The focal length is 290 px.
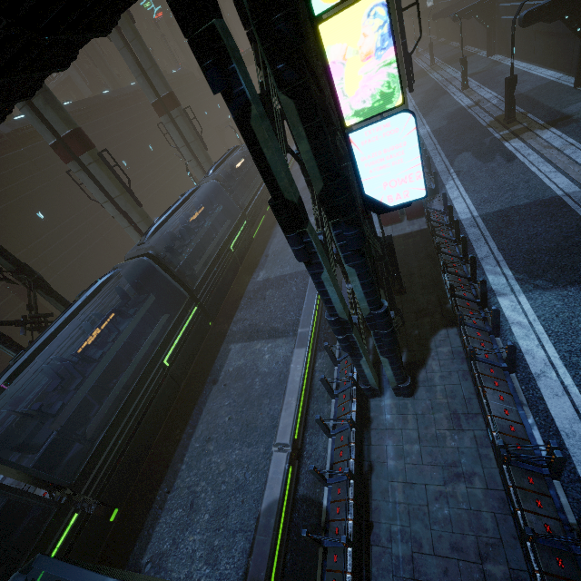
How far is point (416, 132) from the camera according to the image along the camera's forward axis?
3982mm

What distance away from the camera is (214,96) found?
53844 mm

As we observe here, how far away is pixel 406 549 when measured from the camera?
20.0 feet

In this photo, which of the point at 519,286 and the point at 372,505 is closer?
the point at 372,505

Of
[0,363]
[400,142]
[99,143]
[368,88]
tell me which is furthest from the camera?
[99,143]

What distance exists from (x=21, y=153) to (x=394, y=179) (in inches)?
1281

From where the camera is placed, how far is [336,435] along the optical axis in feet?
26.5

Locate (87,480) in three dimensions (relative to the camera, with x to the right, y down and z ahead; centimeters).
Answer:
(-613, 574, 877)

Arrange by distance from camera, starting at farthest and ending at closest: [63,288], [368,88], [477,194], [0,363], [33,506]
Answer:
[63,288] > [0,363] > [477,194] > [33,506] > [368,88]

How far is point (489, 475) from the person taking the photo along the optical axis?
642cm

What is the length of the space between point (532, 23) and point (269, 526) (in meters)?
26.8

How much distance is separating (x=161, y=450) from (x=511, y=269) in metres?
15.1

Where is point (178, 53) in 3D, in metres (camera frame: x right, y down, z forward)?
(-25.06, -53.07, 64.94)

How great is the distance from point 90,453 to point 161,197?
115 ft

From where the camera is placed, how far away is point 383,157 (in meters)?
4.27

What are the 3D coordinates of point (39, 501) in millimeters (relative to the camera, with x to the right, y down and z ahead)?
(-6636, 5580, 7680)

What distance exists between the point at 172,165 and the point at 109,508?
40305mm

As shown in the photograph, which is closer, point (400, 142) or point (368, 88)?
point (368, 88)

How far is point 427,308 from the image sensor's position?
10.4 m

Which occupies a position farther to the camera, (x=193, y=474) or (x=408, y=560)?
(x=193, y=474)

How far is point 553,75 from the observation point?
2045 cm

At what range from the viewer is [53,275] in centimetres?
2470

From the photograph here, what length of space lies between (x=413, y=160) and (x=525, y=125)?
62.9 feet
